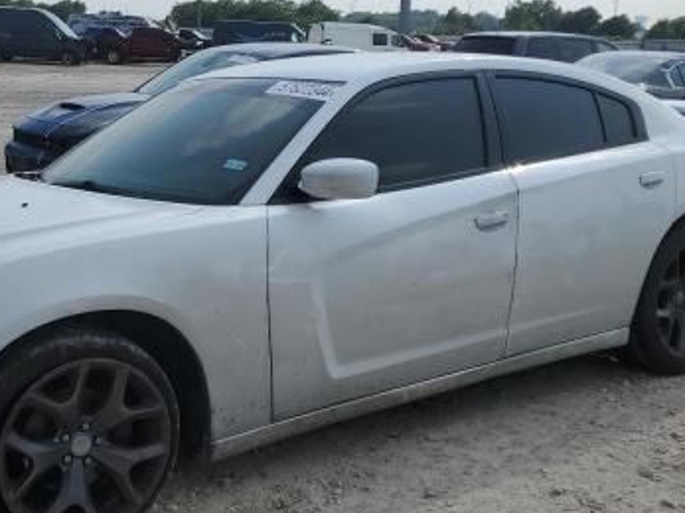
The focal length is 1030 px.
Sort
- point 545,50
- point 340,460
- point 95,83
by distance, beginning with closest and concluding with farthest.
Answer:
point 340,460, point 545,50, point 95,83

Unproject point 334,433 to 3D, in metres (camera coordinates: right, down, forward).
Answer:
(-0.03, 0.72, 4.19)

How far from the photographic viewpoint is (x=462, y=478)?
3859 millimetres

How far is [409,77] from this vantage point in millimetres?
4153

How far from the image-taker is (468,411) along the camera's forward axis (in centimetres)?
451

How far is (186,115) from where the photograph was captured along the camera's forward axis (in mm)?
4193

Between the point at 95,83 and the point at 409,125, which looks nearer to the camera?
the point at 409,125

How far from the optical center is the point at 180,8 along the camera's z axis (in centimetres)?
7176

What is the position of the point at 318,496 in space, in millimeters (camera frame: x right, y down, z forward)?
(-85, 850, 3636)

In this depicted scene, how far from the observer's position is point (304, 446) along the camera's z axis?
404cm

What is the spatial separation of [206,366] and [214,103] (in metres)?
1.32

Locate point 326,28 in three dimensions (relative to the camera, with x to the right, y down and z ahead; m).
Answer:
(-0.54, -7.40, 33.72)

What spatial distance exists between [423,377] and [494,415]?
642 millimetres

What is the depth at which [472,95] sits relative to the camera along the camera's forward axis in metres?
4.32

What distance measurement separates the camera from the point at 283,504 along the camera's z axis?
140 inches

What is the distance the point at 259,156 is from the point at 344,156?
321 mm

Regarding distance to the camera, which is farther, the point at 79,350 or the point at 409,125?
the point at 409,125

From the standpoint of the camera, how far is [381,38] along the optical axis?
35.0 meters

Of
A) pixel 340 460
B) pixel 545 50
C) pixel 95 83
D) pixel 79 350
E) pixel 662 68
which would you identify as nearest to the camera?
pixel 79 350

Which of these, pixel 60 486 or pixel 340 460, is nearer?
pixel 60 486

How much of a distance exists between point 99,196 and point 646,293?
2572mm

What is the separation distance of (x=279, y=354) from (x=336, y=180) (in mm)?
617

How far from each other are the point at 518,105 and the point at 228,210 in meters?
1.56
